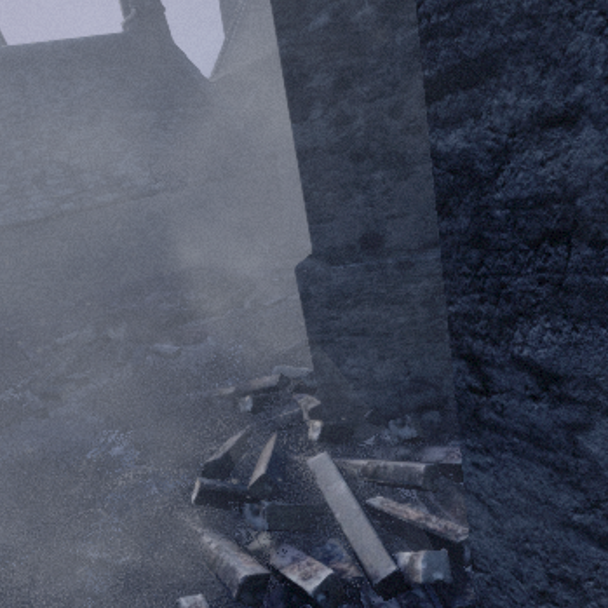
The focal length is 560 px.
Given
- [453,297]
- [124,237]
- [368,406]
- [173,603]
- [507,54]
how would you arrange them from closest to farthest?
[507,54], [453,297], [173,603], [368,406], [124,237]

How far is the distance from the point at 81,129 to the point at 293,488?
1737 cm

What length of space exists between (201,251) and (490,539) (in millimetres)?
18136

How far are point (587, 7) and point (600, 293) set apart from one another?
60 cm

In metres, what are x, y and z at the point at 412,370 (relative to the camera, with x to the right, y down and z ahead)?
(1.00, 0.65, 5.62)

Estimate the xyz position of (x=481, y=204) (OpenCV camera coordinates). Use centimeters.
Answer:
(45, -26, 158)

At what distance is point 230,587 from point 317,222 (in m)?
3.28

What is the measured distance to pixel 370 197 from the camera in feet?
17.2

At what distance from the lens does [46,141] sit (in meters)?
17.9

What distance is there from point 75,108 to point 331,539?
1920 centimetres

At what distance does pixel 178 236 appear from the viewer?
18.8m

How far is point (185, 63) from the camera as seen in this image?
22363mm

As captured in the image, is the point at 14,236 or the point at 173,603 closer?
the point at 173,603

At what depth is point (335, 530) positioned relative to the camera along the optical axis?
15.3ft

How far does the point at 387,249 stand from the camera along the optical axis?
5371mm

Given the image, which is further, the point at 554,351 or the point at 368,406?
the point at 368,406

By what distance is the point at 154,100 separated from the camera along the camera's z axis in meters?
20.7

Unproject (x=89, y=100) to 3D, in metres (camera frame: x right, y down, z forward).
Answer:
(-7.92, -7.46, 19.75)

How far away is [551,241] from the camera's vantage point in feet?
4.75

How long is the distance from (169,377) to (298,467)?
3392mm

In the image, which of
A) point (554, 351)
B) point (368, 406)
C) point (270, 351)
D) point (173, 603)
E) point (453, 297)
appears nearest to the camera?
point (554, 351)

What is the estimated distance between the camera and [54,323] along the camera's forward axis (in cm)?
1300

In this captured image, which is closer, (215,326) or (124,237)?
(215,326)
